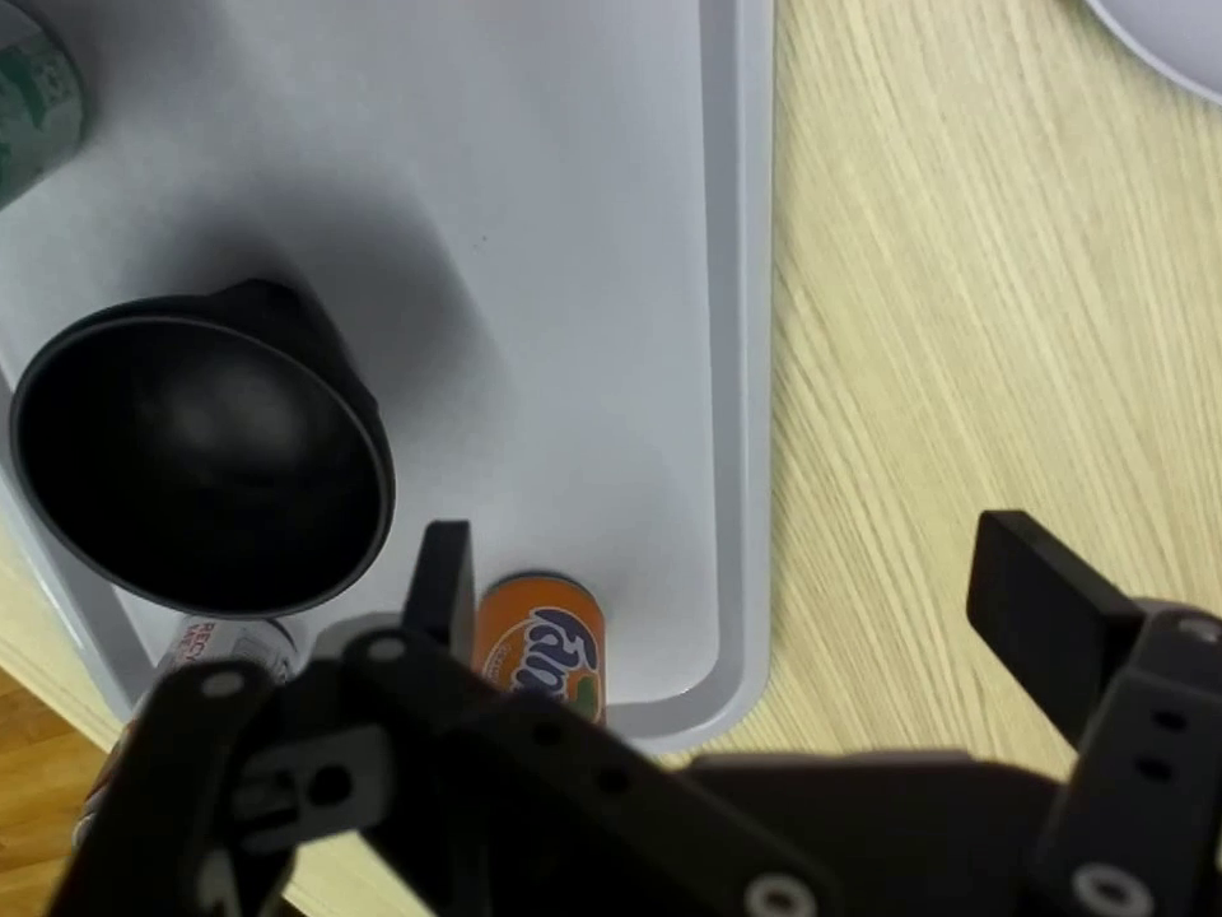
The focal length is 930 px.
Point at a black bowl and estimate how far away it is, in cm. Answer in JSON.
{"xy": [203, 460], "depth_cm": 34.8}
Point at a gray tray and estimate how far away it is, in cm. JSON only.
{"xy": [491, 161], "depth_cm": 30.2}
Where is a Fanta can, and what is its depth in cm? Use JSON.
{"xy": [542, 625], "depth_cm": 37.0}
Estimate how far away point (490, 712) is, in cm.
9.4
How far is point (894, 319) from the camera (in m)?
0.330
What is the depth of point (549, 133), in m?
0.296
